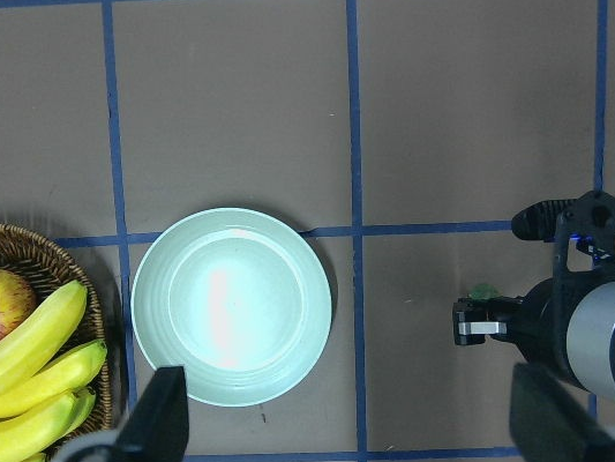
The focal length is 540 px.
Prompt: Distance of the plate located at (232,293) from the gripper fingertips?
Response: ~396 mm

